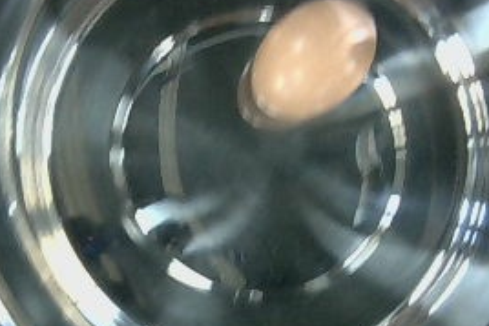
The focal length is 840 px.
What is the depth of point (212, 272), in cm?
38.8
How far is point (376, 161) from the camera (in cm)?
39.0
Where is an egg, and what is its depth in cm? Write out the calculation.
Pixel: (316, 53)
Edge pixels: (260, 112), (364, 8)
Size in pixels = sqrt((364 - 260)**2 + (112 - 8)**2) = 147 px
Physical size ~ 6.0 cm
Distance from the camera = focal length * physical size / size in pixels = 840 * 6.0 / 147 = 34.3 cm
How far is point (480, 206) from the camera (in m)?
0.356
